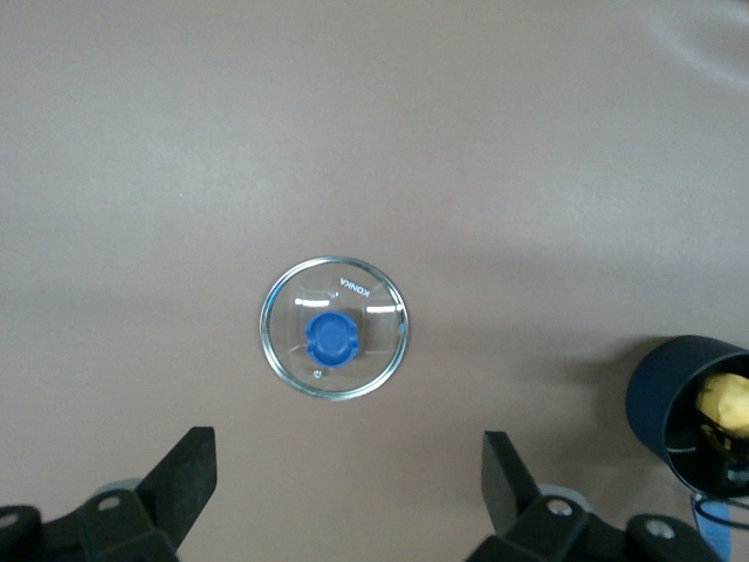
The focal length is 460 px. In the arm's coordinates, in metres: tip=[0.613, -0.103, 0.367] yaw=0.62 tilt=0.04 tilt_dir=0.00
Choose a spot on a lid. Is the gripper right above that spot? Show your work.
Lid: pixel (334, 319)
Spot straight below the gripper: (360, 304)
Gap right in the picture ≈ -0.027 m
Gap up in the picture ≈ -0.007 m
Picture right, in the arm's axes = (cos(yaw), sin(yaw)) = (cos(0.62), sin(0.62)) = (0.814, 0.581)
Picture up, in the arm's axes = (-sin(yaw), cos(yaw)) = (-0.581, 0.814)
Move = gap right · picture right + gap up · picture up = -0.027 · (0.814, 0.581) + (-0.007) · (-0.581, 0.814) = (-0.018, -0.021) m
Goal = tip + move = (0.613, -0.103) + (-0.018, -0.021) = (0.595, -0.124) m
Distance to move = √((-0.018)² + (-0.021)²) = 0.028 m
Lined up (within 0.02 m)? 0.028 ≥ 0.02, so no
